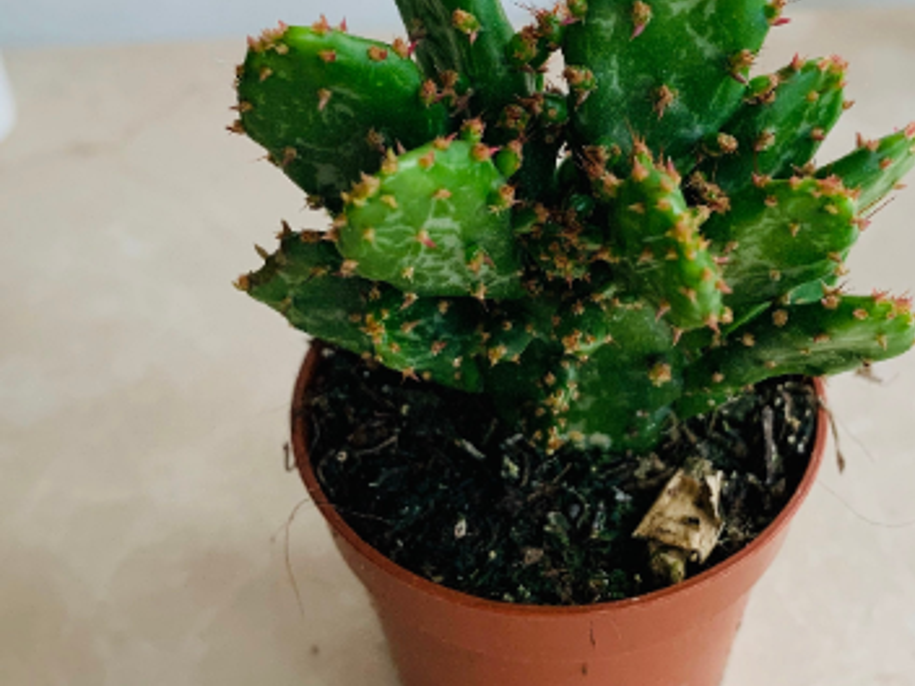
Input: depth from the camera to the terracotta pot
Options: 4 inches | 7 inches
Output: 7 inches
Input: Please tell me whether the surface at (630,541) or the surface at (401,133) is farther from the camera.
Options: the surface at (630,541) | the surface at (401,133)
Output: the surface at (630,541)
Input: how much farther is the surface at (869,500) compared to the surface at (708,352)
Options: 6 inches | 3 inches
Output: 3 inches
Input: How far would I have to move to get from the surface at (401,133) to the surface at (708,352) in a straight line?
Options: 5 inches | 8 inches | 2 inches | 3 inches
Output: 2 inches
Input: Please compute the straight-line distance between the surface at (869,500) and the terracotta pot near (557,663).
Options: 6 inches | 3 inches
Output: 3 inches
